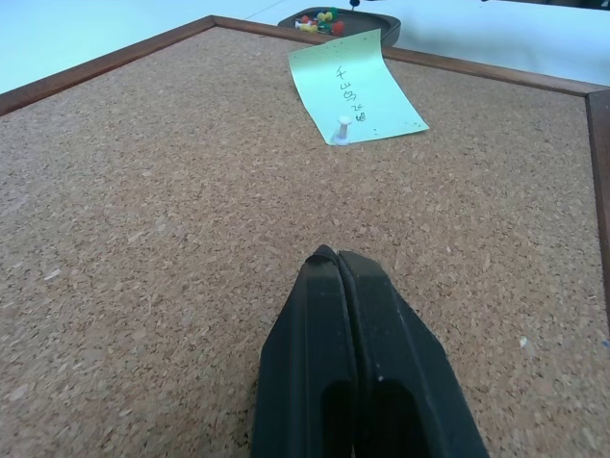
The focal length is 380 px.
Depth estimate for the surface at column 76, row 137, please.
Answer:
16.9 cm
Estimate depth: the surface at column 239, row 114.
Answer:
19.0 cm
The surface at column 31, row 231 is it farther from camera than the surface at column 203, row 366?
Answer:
yep
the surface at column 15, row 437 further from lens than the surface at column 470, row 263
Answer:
nope
